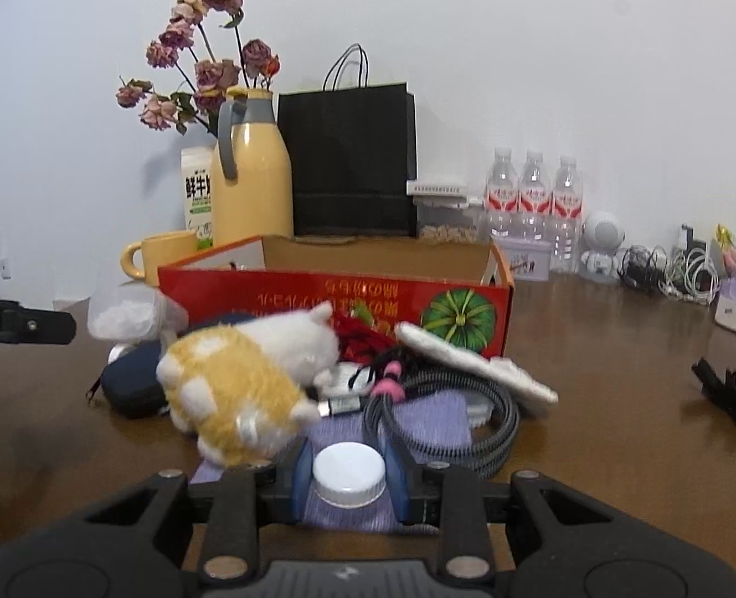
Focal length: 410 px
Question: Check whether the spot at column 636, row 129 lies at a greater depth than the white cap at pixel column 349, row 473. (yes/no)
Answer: yes

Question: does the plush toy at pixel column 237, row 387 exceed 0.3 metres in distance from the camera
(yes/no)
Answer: no

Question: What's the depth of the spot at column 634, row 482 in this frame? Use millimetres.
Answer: 180 millimetres

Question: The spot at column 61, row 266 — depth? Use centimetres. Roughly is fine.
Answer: 109 centimetres

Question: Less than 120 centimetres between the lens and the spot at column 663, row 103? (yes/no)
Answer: yes

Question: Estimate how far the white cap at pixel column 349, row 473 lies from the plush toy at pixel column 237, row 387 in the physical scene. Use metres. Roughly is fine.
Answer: 0.08 metres

